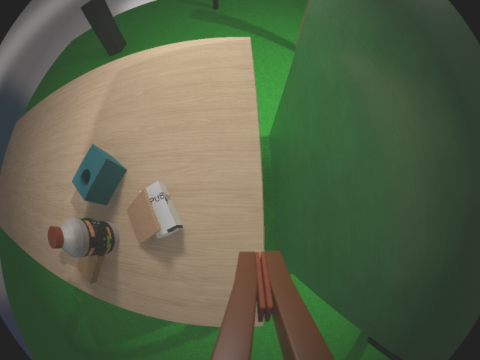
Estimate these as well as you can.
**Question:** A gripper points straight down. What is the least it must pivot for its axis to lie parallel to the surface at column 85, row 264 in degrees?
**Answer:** About 90 degrees

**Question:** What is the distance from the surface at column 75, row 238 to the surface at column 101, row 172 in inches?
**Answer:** About 4.5 inches

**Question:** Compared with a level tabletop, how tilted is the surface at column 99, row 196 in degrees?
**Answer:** About 90 degrees

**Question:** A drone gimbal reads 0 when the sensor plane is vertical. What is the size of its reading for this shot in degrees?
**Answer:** About 76 degrees

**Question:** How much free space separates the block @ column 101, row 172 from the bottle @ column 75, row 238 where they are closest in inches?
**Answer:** About 1.2 inches

